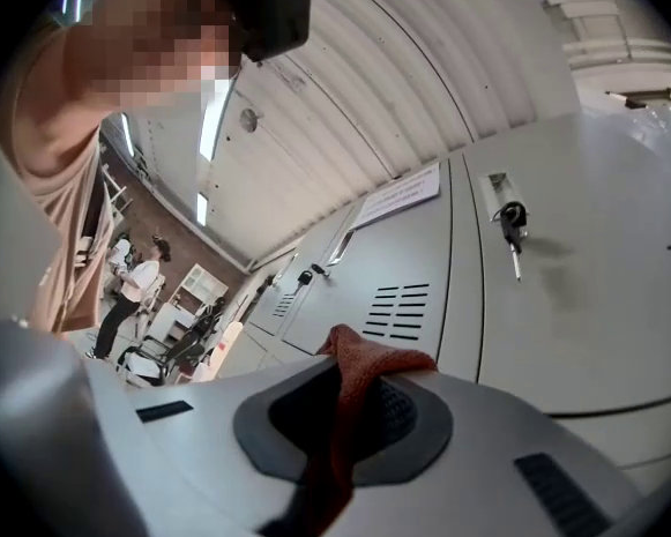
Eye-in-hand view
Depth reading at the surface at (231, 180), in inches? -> Around 93.1 in
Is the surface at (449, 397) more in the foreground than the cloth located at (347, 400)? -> Yes
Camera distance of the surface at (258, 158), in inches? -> Around 73.0 in
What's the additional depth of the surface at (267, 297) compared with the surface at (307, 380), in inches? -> Around 18.1 in
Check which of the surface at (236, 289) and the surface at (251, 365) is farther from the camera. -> The surface at (236, 289)
